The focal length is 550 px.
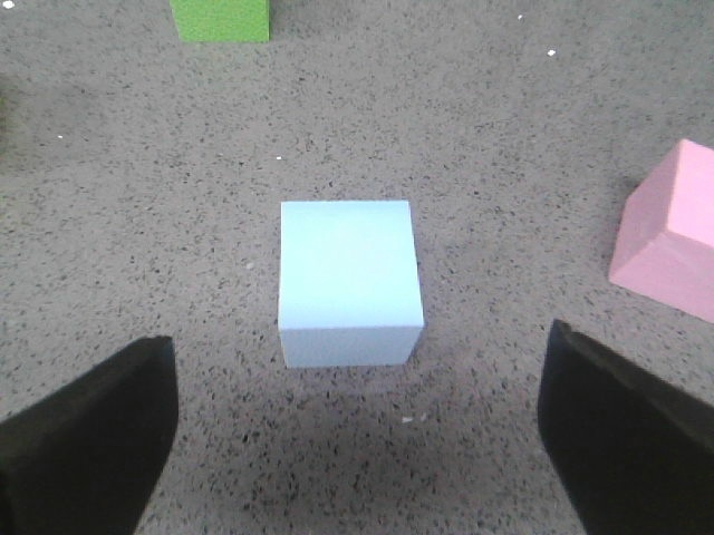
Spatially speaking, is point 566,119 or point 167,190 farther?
point 566,119

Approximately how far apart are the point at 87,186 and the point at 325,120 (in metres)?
0.147

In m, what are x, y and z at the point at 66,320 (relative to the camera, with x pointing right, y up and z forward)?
(-0.149, -0.040, 0.281)

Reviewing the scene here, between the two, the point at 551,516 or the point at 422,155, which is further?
the point at 422,155

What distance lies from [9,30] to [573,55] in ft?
1.291

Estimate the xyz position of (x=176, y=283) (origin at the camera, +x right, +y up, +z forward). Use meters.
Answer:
(-0.097, -0.022, 0.293)

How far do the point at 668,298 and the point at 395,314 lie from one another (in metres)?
0.164

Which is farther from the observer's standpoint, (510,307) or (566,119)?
(566,119)

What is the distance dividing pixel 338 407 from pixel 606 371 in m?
0.198

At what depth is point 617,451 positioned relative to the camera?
82mm

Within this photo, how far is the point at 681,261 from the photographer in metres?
0.265

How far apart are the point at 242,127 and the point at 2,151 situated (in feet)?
0.463

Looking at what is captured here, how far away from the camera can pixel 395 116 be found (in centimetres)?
35.7

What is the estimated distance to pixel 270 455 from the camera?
255 mm

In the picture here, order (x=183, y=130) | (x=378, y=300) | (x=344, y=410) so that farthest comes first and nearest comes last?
1. (x=183, y=130)
2. (x=344, y=410)
3. (x=378, y=300)

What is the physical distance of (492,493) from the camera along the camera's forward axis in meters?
0.252

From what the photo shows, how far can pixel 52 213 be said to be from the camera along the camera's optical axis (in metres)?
0.310

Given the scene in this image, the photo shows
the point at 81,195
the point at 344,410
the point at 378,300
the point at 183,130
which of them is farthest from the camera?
the point at 183,130

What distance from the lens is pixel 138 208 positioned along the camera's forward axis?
1.031 ft

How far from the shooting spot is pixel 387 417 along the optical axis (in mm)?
266

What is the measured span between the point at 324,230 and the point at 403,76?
0.574 ft

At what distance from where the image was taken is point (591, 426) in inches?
3.45

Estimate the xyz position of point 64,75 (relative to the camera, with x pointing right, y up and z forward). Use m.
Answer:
(-0.192, 0.109, 0.360)
